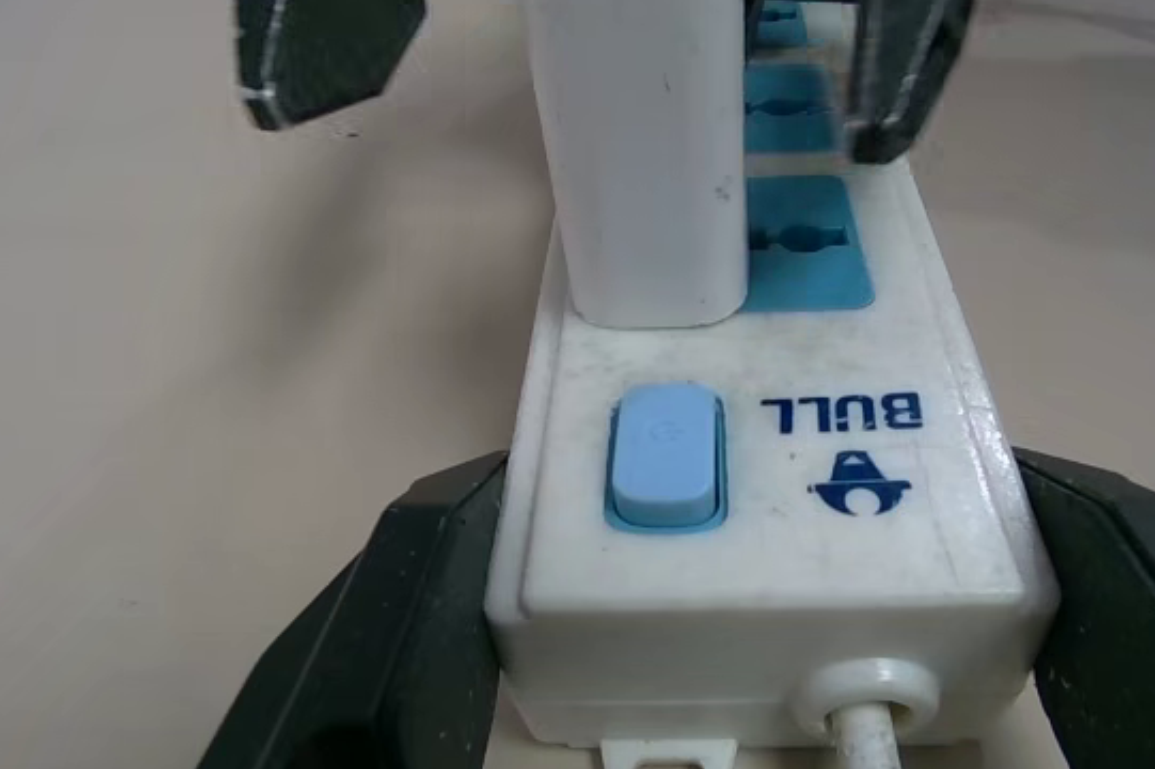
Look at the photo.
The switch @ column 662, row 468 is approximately 1.1 centimetres in width.
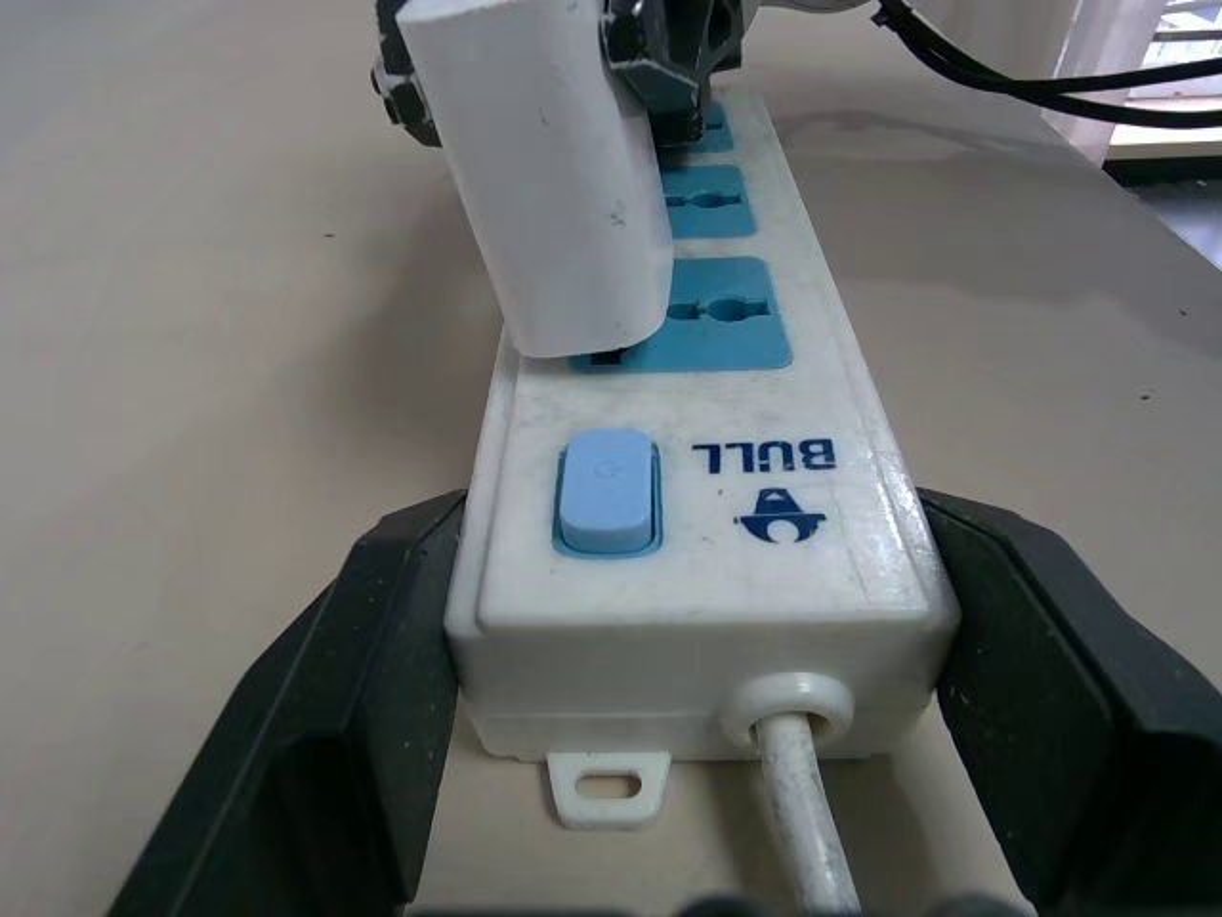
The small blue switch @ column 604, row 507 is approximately 1.1 centimetres in width.
